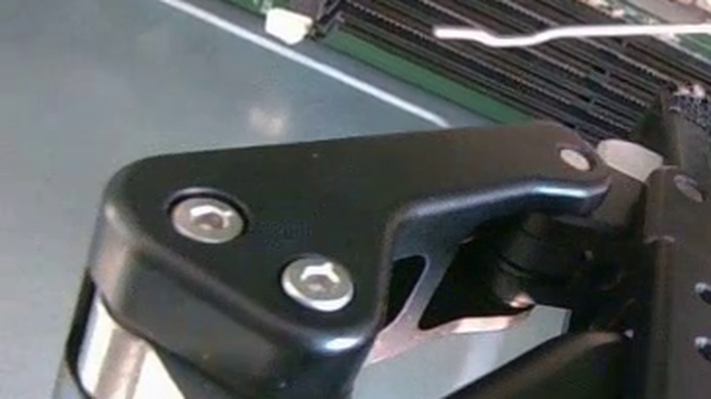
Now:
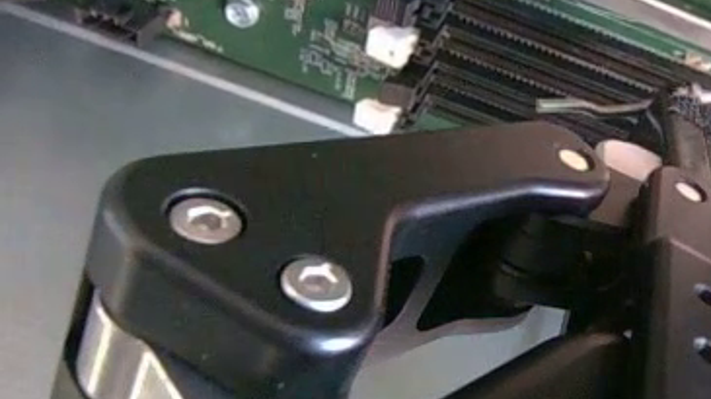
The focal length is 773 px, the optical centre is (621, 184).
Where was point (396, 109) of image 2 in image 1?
[306, 20]
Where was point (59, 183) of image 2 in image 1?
out of view
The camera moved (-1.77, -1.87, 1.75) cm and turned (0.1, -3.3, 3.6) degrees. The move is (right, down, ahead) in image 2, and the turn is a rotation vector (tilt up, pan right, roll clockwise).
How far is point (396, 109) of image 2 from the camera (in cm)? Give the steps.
In image 1: (306, 20)
Lens distortion: small
Corrected for the turn = (306, 20) rotated by (-0.1, 3.3, -3.6) degrees = (348, 43)
Shift in y = 43 - 109 = -66 px
Pixels from centre = 43 - 184 = -141 px
Depth = (focal length * move down - pixels from centre * move ahead) / shift = (773 * (-1.87) - (-141) * 1.75) / (-66) = (-1445.51 - (-246.75)) / (-66) = -1198.76 / (-66) = 18.2 cm
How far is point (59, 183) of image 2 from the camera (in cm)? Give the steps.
In image 1: out of view, so can't triangulate
Depth by eye ≈ 15.6 cm
